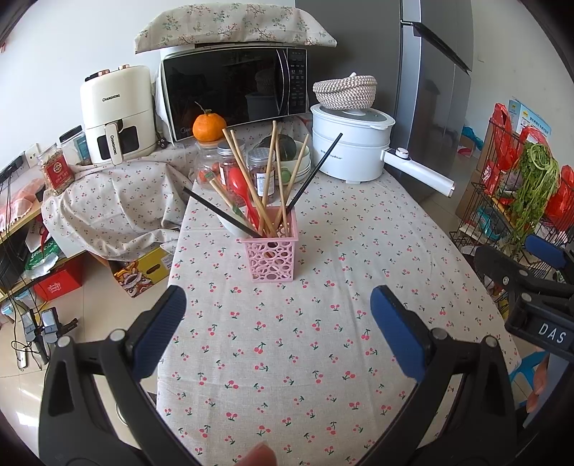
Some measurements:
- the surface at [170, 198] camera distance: 0.603 m.
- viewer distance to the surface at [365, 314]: 0.297 m.
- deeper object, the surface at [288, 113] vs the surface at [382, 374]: The surface at [288, 113].
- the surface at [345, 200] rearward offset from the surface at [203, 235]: 0.085 m.
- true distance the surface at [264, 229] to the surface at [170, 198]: 0.407 m.
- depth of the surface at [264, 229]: 0.339 m.
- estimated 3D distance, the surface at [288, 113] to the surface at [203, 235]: 0.495 m.
